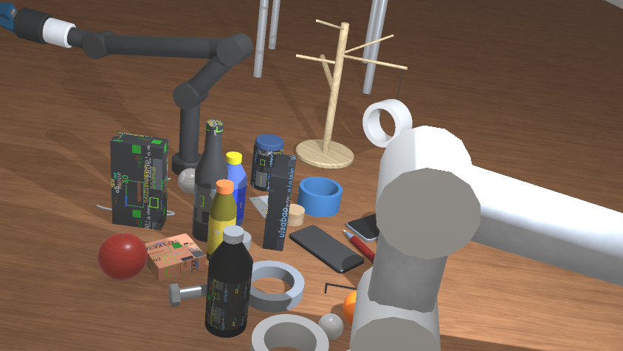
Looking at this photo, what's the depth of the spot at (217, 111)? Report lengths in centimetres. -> 169.0cm
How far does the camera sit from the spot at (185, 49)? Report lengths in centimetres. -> 121.8cm
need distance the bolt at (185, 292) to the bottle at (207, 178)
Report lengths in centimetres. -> 21.3cm
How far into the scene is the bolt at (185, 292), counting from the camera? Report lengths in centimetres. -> 93.7cm
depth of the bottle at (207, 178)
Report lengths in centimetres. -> 104.7cm
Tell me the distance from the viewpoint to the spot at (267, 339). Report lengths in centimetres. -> 86.3cm
